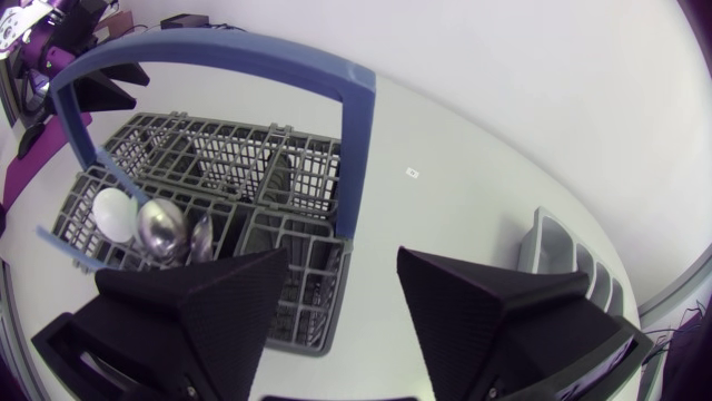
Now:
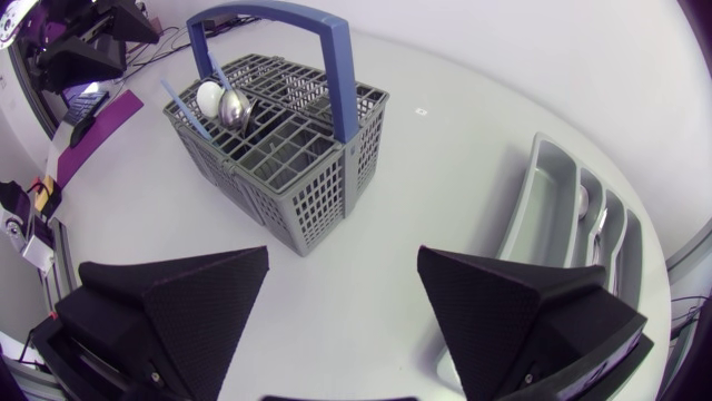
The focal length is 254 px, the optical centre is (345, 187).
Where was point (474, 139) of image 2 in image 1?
[470, 210]
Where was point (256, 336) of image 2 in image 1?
out of view
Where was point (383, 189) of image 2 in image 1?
[372, 284]
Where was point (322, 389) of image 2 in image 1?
out of view
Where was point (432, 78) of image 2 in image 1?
[421, 126]
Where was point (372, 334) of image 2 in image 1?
out of view
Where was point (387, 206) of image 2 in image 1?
[378, 306]
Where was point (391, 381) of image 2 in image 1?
out of view
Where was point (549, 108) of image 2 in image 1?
[536, 162]
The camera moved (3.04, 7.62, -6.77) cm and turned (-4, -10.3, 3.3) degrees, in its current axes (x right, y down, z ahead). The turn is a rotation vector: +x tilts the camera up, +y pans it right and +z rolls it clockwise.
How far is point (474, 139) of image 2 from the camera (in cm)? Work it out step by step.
Same point in image 1: (470, 210)
Lens distortion: too large to triangulate
Depth by eye ≈ 36.4 cm
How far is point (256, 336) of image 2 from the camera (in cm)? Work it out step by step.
Same point in image 1: out of view, so can't triangulate
Depth by eye ≈ 20.5 cm
